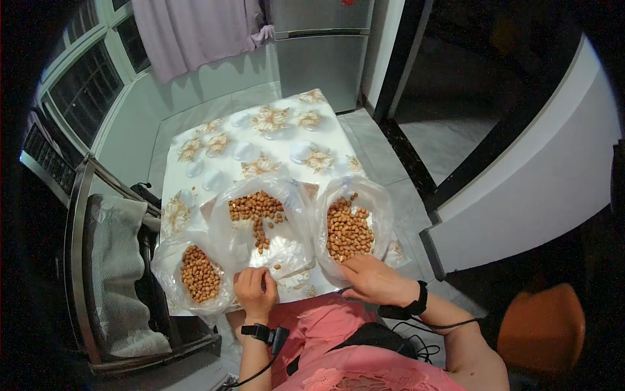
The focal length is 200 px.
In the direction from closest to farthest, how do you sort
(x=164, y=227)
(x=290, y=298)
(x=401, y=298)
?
(x=401, y=298) → (x=290, y=298) → (x=164, y=227)

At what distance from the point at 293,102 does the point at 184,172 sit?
0.441 metres

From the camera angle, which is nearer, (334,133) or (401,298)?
(401,298)

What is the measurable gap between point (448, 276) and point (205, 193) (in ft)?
3.633

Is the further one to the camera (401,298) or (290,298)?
(290,298)

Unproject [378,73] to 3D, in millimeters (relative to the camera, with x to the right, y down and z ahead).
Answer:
(358, -768, 1099)

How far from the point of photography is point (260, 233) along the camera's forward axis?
17.34 inches

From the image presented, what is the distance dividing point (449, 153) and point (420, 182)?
1.347 feet

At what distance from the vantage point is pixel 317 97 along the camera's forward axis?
26.32 inches

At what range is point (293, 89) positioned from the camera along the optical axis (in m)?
1.132

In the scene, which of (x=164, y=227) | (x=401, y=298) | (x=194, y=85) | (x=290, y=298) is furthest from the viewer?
(x=194, y=85)

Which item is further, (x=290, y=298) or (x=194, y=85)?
(x=194, y=85)

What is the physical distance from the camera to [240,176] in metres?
0.512

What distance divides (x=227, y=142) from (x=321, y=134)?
29.7cm

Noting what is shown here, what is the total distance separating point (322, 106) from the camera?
25.30 inches

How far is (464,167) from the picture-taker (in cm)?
78.8

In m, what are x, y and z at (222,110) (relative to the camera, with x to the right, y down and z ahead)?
(-0.908, -0.726, 1.515)

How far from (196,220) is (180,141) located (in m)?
0.339

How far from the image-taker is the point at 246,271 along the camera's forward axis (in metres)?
0.356

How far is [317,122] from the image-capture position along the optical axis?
1.999ft

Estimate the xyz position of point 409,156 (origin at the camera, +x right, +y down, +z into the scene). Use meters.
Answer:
(0.583, -0.234, 1.254)

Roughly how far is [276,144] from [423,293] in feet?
1.724

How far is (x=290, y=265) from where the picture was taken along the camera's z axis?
0.405 metres
